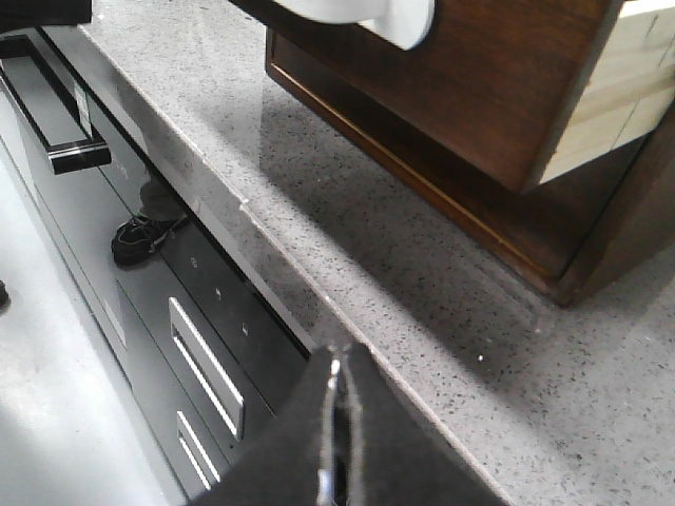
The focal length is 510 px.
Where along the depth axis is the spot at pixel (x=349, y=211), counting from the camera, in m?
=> 0.351
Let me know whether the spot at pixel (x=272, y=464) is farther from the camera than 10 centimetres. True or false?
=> False.
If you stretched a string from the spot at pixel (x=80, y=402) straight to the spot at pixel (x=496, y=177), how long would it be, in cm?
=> 109.4
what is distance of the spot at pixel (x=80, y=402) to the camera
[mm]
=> 1052
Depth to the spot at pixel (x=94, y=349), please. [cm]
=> 114.0
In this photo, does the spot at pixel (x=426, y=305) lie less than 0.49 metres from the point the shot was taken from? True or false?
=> True.
